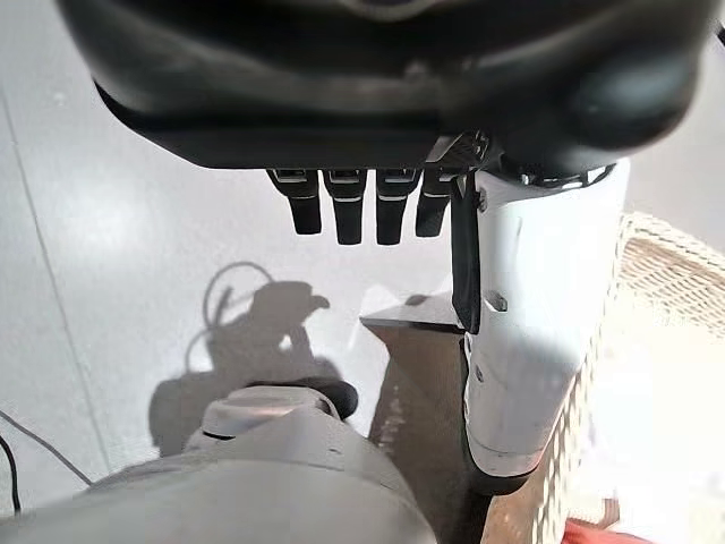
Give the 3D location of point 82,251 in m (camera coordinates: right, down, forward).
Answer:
(-0.414, -0.021, 0.522)

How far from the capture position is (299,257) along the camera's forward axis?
61.5 cm

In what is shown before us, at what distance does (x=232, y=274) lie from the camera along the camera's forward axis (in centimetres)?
57.7

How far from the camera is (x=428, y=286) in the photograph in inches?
26.34

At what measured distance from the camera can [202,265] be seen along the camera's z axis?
0.566 m

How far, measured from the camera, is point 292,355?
57.9cm

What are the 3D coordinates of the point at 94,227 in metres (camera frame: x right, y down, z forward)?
(-0.405, -0.056, 0.533)

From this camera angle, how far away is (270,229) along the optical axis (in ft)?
2.005

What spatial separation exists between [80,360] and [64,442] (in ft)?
0.339

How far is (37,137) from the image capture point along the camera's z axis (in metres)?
0.537

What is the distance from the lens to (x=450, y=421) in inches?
24.87

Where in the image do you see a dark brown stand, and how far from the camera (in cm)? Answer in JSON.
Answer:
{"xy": [419, 387], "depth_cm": 62.8}

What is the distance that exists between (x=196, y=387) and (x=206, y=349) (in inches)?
2.10

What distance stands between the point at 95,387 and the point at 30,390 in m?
0.075

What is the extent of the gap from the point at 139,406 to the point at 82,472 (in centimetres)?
9.8
